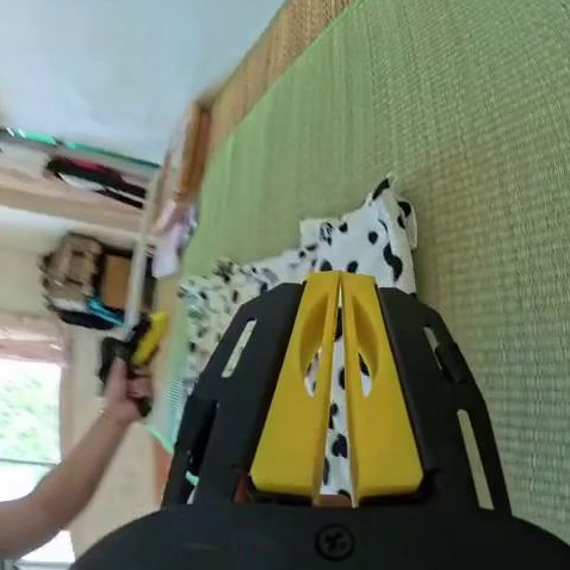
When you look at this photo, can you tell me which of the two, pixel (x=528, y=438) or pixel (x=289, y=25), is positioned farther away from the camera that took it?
pixel (x=289, y=25)

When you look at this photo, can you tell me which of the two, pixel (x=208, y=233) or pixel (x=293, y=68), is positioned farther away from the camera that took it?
pixel (x=208, y=233)

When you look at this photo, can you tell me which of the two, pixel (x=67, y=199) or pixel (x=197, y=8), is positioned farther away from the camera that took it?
pixel (x=67, y=199)

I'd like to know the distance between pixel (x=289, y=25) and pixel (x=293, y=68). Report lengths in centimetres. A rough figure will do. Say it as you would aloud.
eighteen centimetres

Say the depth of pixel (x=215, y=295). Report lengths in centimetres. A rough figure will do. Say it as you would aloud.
sixty-four centimetres

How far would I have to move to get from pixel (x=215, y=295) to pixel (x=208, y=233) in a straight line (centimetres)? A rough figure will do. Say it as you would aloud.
twenty-four centimetres

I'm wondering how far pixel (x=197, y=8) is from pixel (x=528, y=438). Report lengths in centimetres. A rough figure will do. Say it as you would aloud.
one hundred four centimetres

